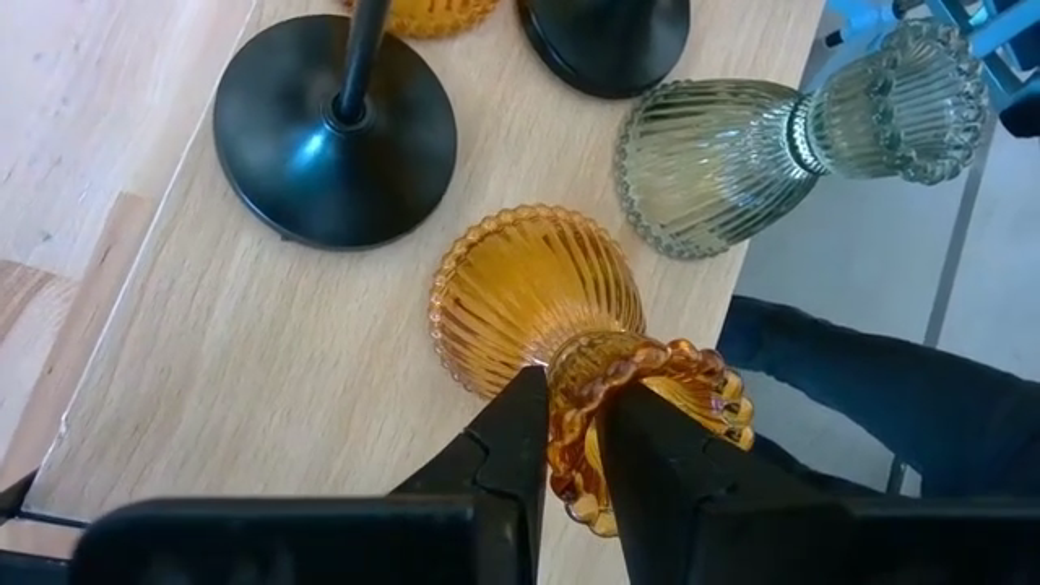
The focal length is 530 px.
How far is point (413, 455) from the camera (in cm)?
17.1
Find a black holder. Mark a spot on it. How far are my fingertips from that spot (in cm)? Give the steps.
Where the fingertips would meet: at (573, 389), depth ≈ 11.0 cm
Black holder: at (333, 132), depth ≈ 13.6 cm
Forward = object depth - fingertip depth = 13.6 - 11.0 = 2.6 cm
Right of the fingertips ≈ -5.9 cm
Down from the fingertips ≈ -6.2 cm
Total distance = √(forward² + right² + down²) = √(2.6² + (-5.9)² + (-6.2)²) = 8.9 cm
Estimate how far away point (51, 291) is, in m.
0.251
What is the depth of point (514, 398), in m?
0.088
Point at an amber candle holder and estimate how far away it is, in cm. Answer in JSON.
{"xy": [537, 303], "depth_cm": 12.6}
